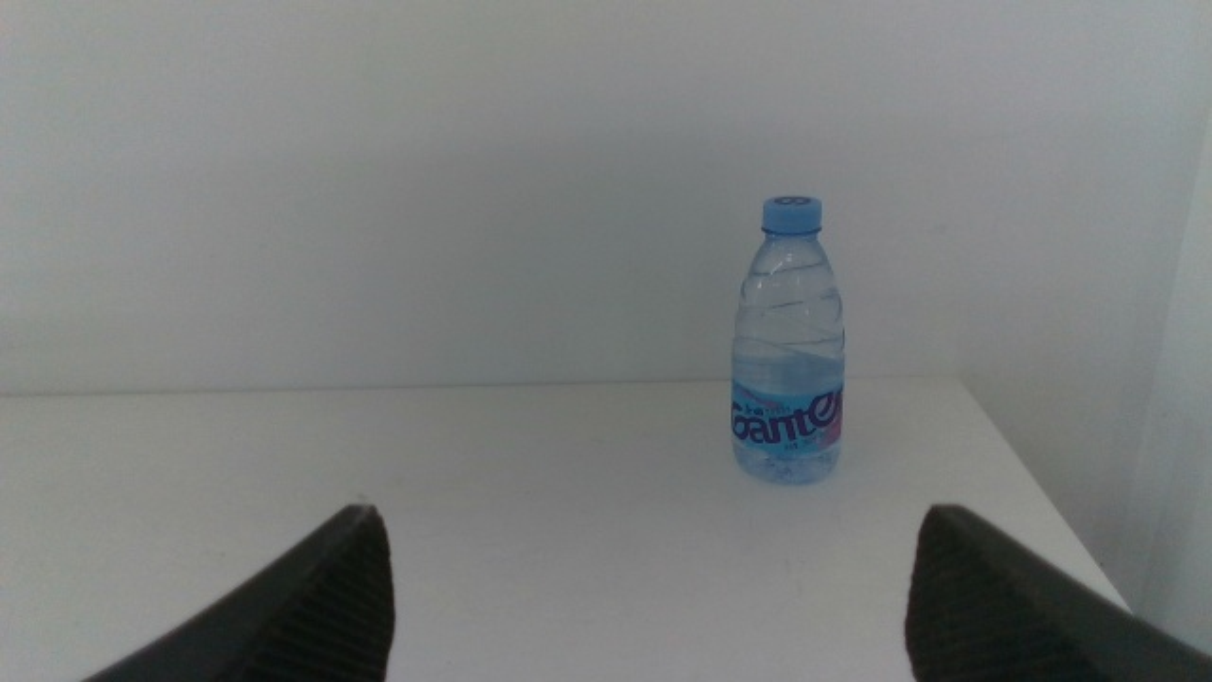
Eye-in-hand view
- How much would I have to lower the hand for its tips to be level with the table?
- 20.2 centimeters
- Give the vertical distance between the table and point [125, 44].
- 25.2 centimeters
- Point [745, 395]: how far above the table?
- 5.8 centimeters
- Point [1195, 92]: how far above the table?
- 20.3 centimeters
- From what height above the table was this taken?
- 27.6 centimeters
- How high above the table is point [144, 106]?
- 21.1 centimeters
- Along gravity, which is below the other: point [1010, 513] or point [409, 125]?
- Point [1010, 513]
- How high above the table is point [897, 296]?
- 6.6 centimeters
